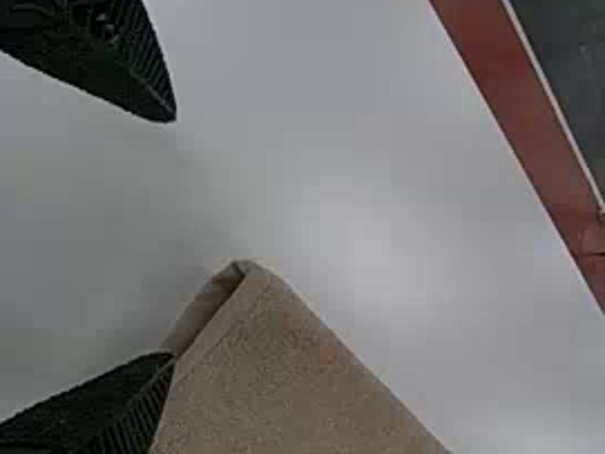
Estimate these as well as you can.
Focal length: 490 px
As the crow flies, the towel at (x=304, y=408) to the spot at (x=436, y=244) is 0.210 m.
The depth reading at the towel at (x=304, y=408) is 0.296 m.
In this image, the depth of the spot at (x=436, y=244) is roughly 0.438 m.
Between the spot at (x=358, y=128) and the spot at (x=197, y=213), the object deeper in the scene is the spot at (x=358, y=128).
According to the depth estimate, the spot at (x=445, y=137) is 0.479 m from the camera.
